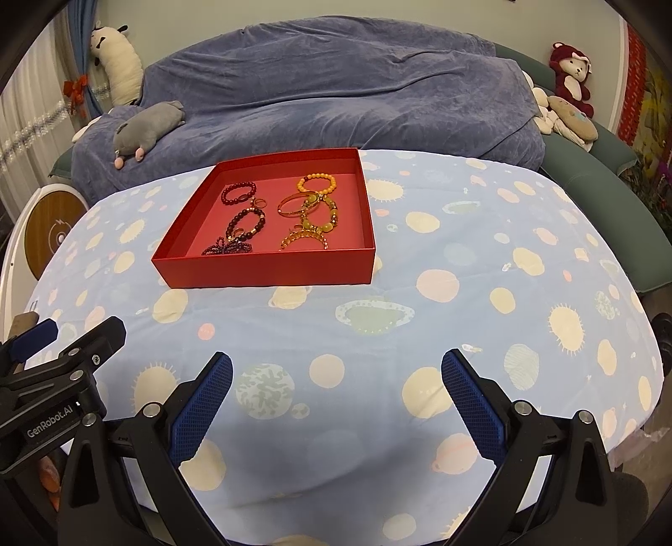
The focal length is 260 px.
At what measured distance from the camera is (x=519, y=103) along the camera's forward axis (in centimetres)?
79.3

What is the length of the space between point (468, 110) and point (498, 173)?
2.224 feet

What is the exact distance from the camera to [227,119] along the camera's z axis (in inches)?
36.67

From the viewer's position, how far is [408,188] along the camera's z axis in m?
0.381

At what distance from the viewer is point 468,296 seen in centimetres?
24.8

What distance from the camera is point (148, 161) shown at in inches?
30.74

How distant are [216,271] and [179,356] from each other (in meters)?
0.094

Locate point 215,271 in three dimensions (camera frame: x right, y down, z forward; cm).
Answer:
(-12.4, -1.2, 24.4)

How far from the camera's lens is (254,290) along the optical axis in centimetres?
26.5

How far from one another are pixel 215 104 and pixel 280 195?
115.6cm

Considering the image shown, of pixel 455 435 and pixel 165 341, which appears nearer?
pixel 455 435

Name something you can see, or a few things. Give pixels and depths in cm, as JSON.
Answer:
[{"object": "blue-covered sofa", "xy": [336, 84], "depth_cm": 95.8}]

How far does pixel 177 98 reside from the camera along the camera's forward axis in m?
0.986

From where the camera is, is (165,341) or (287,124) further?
(287,124)

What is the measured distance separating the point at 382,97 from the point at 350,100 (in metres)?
0.160

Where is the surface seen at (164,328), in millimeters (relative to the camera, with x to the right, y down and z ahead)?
(-189, 50, 236)

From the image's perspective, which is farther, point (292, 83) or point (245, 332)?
point (292, 83)

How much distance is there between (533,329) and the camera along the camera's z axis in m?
0.215
